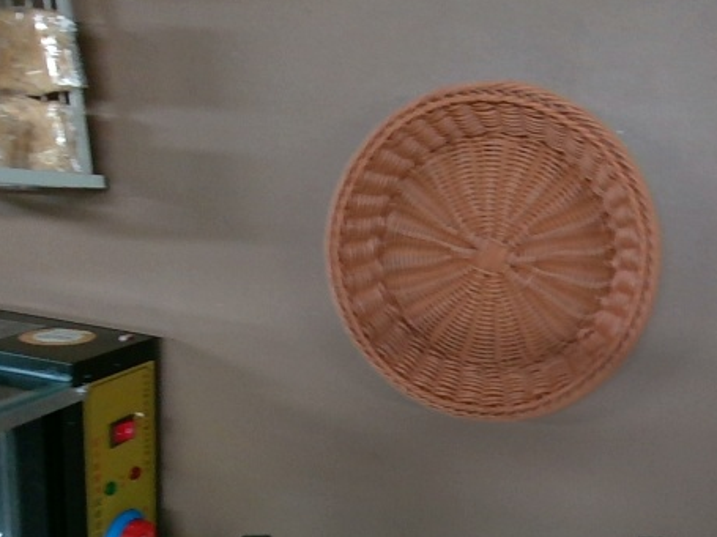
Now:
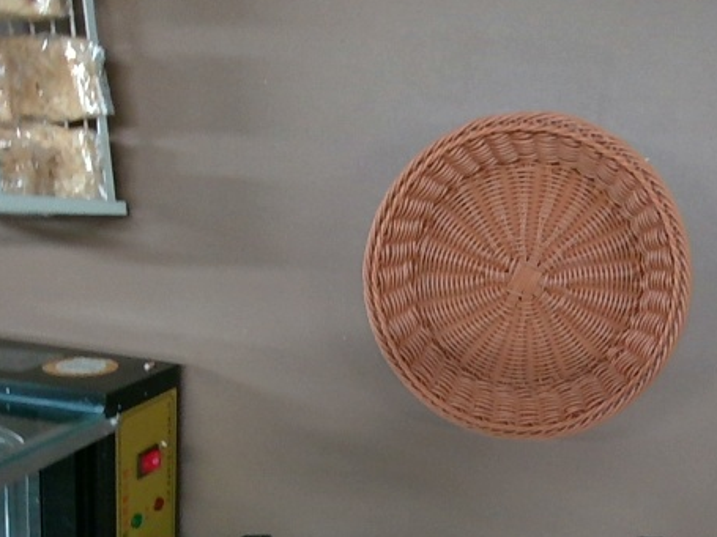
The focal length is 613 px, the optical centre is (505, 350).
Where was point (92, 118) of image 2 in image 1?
[65, 92]
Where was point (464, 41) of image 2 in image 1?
[431, 10]
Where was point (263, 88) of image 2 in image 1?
[233, 61]
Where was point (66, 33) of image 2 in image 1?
[39, 6]
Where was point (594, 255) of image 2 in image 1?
[563, 232]
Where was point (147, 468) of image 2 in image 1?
[120, 438]
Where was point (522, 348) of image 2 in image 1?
[490, 328]
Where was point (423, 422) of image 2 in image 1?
[393, 401]
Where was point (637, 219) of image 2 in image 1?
[607, 195]
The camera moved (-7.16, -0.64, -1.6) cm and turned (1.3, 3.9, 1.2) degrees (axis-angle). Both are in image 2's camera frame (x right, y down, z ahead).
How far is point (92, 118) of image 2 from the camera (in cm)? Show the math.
Match in image 1: (65, 92)
Lens distortion: small
With the camera's turn undone = (65, 92) rotated by (-1.3, -3.9, -1.2) degrees = (-2, 105)
Parallax in x = -2 - 92 = -94 px
Pixels from centre = -2 - 505 = -507 px
Depth = (focal length * move right - pixels from centre * move ahead) / parallax = (613 * (-7.16) - (-507) * (-1.6)) / (-94) = (-4389.08 - 811.2) / (-94) = -5200.28 / (-94) = 55.3 cm
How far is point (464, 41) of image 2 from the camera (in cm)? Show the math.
Match in image 1: (431, 10)
Lens distortion: small
With the camera's turn undone = (431, 10) rotated by (-1.3, -3.9, -1.2) degrees = (382, 26)
Parallax in x = 382 - 464 = -82 px
Pixels from centre = 382 - 505 = -123 px
Depth = (focal length * move right - pixels from centre * move ahead) / parallax = (613 * (-7.16) - (-123) * (-1.6)) / (-82) = (-4389.08 - 196.8) / (-82) = -4585.88 / (-82) = 55.9 cm
